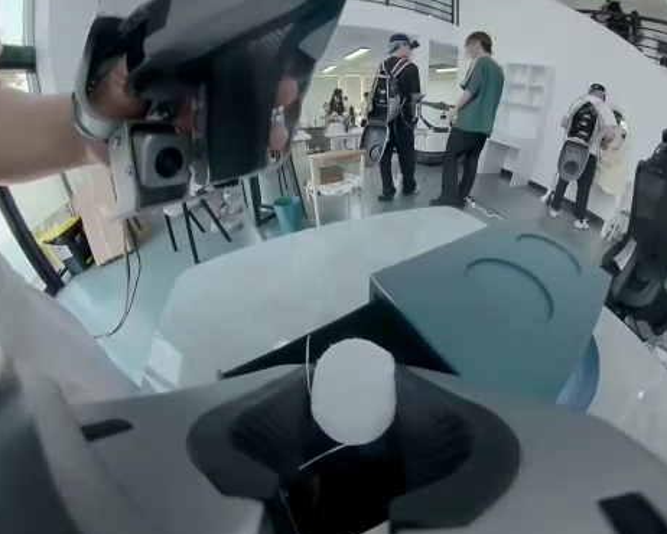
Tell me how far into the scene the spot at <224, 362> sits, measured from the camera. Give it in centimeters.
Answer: 23.7 centimeters.
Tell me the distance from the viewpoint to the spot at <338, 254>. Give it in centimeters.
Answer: 37.3 centimeters.
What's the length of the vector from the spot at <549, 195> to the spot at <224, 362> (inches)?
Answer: 160.0 inches.
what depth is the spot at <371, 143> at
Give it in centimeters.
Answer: 183.3 centimeters.
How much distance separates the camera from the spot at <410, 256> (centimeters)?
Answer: 35.5 centimeters.
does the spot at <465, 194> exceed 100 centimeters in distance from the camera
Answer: Yes.
